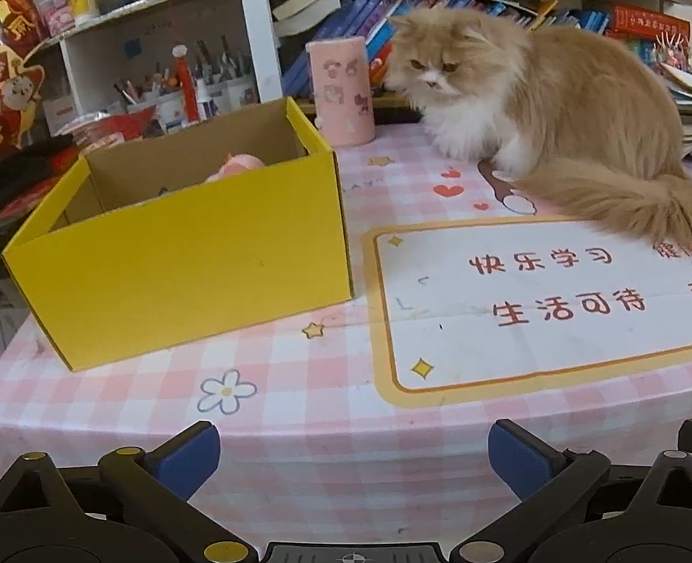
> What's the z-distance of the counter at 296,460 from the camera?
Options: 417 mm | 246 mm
246 mm
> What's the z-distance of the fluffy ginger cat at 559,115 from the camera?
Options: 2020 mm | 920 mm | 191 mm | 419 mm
419 mm
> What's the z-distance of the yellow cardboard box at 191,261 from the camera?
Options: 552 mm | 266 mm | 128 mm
266 mm
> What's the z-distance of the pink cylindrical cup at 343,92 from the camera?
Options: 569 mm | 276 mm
569 mm
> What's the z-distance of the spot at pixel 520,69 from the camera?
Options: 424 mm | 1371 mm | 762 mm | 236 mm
424 mm
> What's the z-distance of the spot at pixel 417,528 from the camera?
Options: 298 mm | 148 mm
298 mm
